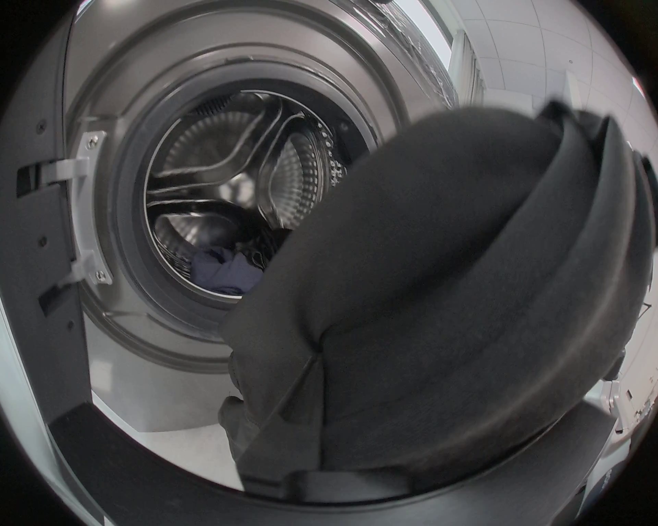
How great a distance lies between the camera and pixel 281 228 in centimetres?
43.7

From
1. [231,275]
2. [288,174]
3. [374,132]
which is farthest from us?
[288,174]

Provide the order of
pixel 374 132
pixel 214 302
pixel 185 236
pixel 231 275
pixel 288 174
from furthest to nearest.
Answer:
1. pixel 288 174
2. pixel 185 236
3. pixel 231 275
4. pixel 214 302
5. pixel 374 132

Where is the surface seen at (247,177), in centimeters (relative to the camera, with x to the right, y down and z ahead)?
(-18.7, -19.4, 36.6)

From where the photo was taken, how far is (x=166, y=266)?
0.570 feet

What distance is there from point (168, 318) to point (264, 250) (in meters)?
0.231

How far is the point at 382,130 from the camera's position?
19.3 cm

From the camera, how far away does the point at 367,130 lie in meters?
0.176

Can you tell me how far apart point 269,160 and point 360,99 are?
29.2 centimetres

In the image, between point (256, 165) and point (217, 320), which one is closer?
point (217, 320)

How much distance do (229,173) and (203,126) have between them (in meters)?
0.127

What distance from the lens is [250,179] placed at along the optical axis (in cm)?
37.0

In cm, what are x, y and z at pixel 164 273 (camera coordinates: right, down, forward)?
(-19.2, 1.4, 16.1)

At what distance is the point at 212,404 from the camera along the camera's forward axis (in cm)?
23.5

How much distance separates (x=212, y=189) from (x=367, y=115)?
350 mm

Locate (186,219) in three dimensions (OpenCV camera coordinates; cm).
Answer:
(-33.2, -9.9, 34.2)

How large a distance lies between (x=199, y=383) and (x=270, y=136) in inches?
20.04

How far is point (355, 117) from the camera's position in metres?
0.160

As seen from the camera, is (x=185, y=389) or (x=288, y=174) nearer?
(x=185, y=389)

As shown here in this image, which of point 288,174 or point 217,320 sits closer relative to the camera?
point 217,320

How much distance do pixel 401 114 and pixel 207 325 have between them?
37.3cm

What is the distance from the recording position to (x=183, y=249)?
35.7 centimetres

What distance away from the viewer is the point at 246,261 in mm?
312
